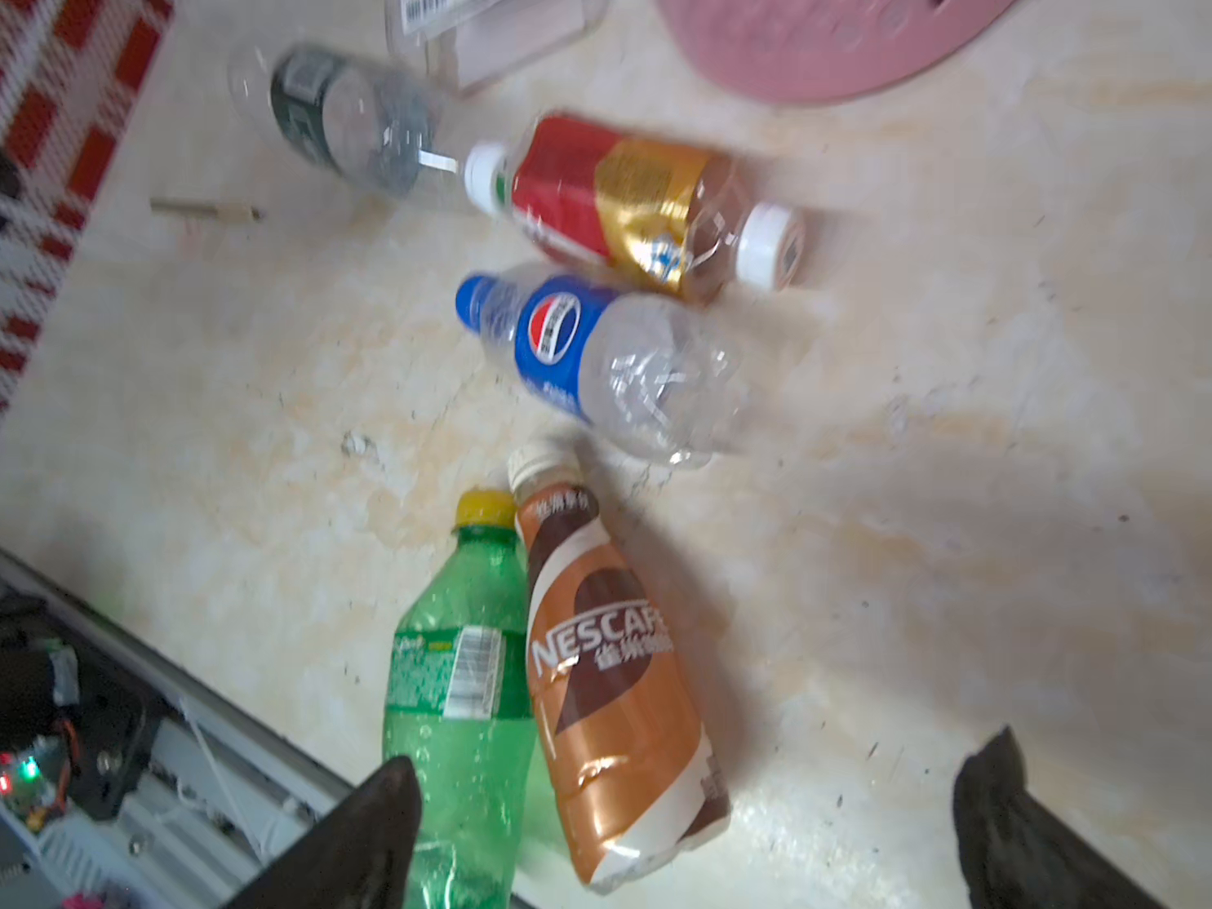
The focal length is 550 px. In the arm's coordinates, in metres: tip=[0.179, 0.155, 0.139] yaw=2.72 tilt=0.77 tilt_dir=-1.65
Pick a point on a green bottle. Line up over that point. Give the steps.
Green bottle: pixel (457, 702)
Going straight down, the gripper lands at: (784, 706)
Offset right in the image ≈ -0.115 m
Offset up in the image ≈ 0.001 m
Image right, in the arm's axes = (cos(yaw), sin(yaw)) = (cos(2.72), sin(2.72)) = (-0.912, 0.409)
Image up, in the arm's axes = (-sin(yaw), cos(yaw)) = (-0.409, -0.912)
Move = offset right * image right + offset up * image up = -0.115 * (-0.912, 0.409) + 0.001 * (-0.409, -0.912) = (0.104, -0.048) m
New position = tip + move = (0.179, 0.155) + (0.104, -0.048) = (0.283, 0.107) m
Distance to move = sqrt(0.104^2 + (-0.048)^2) = 0.115 m
Lined up before moving (within 0.02 m)? 0.115 >= 0.02, so no
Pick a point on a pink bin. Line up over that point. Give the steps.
Pink bin: pixel (773, 49)
Going straight down, the gripper lands at: (784, 706)
Offset right in the image ≈ 0.008 m (as if seen from straight overhead; perspective puts the point's pixel left of the landing spot)
Offset up in the image ≈ 0.283 m
Image right, in the arm's axes = (cos(yaw), sin(yaw)) = (cos(2.72), sin(2.72)) = (-0.912, 0.409)
Image up, in the arm's axes = (-sin(yaw), cos(yaw)) = (-0.409, -0.912)
Move = offset right * image right + offset up * image up = 0.008 * (-0.912, 0.409) + 0.283 * (-0.409, -0.912) = (-0.123, -0.255) m
New position = tip + move = (0.179, 0.155) + (-0.123, -0.255) = (0.056, -0.100) m
Distance to move = sqrt((-0.123)^2 + (-0.255)^2) = 0.283 m
Lined up before moving (within 0.02 m)? 0.283 >= 0.02, so no
